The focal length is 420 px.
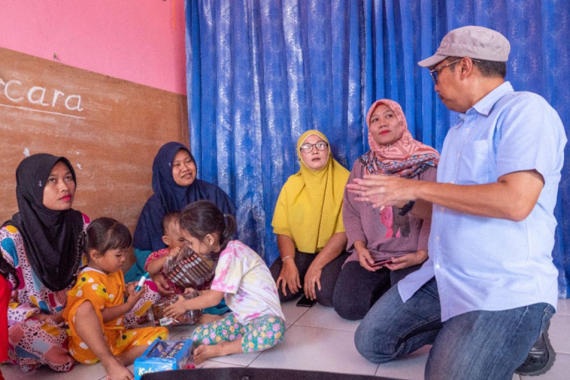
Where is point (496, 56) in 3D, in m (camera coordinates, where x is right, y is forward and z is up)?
(0.60, 1.21, 0.38)

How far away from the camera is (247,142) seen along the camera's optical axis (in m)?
2.96

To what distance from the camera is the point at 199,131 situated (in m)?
3.13

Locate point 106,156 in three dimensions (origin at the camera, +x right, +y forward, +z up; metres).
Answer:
(-1.09, 2.55, 0.20)

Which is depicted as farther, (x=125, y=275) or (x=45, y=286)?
(x=125, y=275)

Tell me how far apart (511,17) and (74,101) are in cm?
238

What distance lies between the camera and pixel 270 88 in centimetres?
284

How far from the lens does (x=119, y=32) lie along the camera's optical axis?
265cm

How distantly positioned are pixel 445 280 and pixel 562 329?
3.09ft

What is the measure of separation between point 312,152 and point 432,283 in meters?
1.19

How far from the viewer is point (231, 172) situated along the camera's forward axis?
120 inches

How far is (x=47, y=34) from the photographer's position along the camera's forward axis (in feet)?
7.25

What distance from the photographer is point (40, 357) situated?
5.31 ft

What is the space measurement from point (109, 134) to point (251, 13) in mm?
1251

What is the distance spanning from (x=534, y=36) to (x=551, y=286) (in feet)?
5.11

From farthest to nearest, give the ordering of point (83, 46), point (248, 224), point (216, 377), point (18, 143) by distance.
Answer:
point (248, 224)
point (83, 46)
point (18, 143)
point (216, 377)

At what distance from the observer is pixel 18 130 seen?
205 cm

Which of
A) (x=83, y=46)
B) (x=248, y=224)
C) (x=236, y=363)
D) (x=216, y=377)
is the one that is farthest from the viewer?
(x=248, y=224)

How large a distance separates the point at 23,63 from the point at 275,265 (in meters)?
1.75

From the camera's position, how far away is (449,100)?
131 centimetres

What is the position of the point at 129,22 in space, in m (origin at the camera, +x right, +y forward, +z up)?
(-1.02, 2.73, 1.10)

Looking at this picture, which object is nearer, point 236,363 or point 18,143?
point 236,363

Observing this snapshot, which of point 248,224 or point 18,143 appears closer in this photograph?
point 18,143
